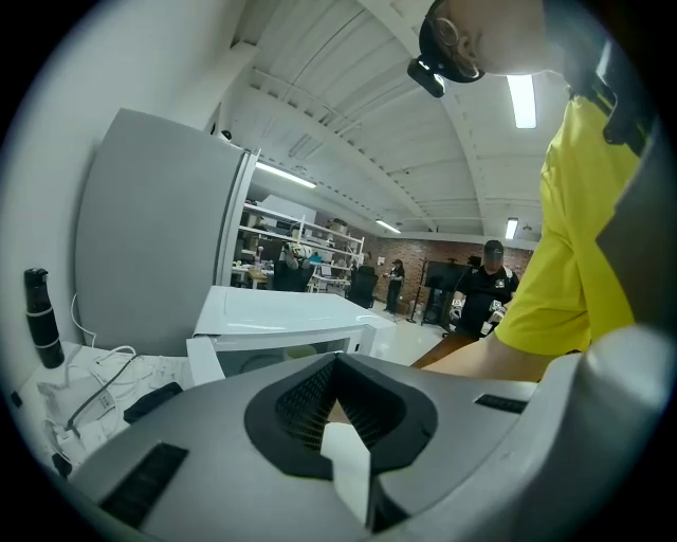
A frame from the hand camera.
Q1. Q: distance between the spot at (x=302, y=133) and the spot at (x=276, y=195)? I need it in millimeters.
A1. Approximately 1920 mm.

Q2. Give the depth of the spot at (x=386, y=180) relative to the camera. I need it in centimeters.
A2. It's roughly 271.7 cm from the lens.

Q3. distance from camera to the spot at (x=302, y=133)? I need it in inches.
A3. 77.5 in.

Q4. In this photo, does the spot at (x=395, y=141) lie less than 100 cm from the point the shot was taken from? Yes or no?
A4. no

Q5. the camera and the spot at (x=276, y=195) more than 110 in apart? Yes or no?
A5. yes

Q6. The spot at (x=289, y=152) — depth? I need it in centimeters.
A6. Around 251.2 cm.

